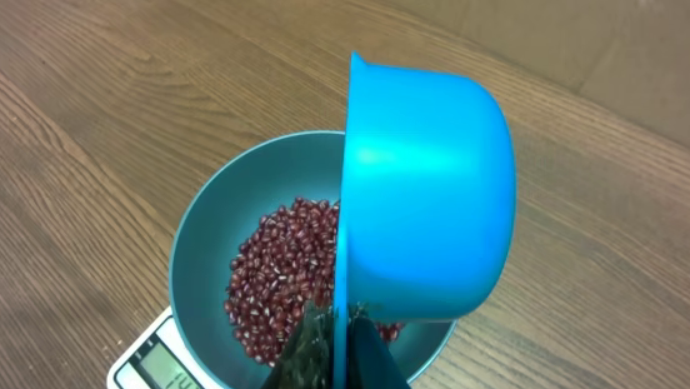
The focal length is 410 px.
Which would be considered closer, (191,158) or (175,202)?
(175,202)

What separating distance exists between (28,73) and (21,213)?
0.18 meters

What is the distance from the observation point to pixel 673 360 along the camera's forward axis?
0.30 m

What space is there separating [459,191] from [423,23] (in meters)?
0.46

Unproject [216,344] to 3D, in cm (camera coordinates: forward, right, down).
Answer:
(23.5, -7.4, 8.6)

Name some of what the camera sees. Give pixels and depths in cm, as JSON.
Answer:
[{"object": "beans", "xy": [276, 275], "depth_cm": 26.9}, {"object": "scoop", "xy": [430, 195], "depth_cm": 8.5}]

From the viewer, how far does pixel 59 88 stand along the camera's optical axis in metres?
0.43

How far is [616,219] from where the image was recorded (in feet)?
1.16

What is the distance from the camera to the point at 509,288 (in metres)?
0.32

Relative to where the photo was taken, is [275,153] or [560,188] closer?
[275,153]

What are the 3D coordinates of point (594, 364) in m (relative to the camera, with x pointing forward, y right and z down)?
(0.296, 0.181, 0.123)

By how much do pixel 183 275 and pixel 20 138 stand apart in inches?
11.71

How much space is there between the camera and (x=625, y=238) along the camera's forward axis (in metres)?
0.34

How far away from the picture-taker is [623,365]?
296mm

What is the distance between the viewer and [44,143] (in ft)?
1.29

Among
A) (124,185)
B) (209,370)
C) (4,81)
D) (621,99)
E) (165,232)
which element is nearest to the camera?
(209,370)

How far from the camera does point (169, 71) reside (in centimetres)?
44.2

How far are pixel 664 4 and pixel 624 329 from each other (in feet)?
0.87
